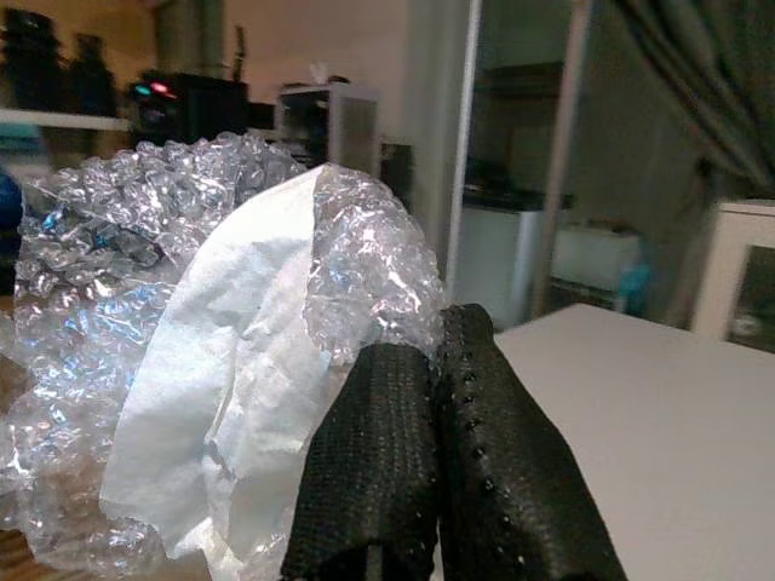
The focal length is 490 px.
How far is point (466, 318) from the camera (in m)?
0.09
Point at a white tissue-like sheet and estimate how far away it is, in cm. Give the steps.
Pixel: (230, 381)
Opposite edges: (171, 556), (315, 170)
Size in pixels = sqrt((315 - 171)**2 + (556 - 170)**2) = 412 px
Real size ~ 9.4 cm
Distance from the camera = focal length * real size / size in pixels = 490 * 9.4 / 412 = 11.2 cm
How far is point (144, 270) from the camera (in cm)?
11.9
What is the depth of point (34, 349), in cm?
11.9
